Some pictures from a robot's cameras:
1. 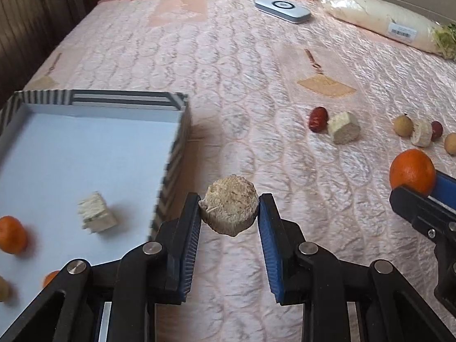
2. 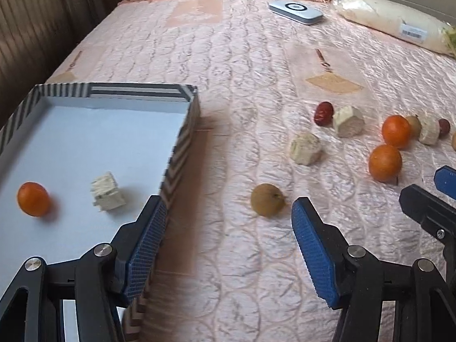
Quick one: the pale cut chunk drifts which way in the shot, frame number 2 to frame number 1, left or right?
Right.
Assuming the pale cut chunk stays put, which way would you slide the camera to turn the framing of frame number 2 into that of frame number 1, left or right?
Left.
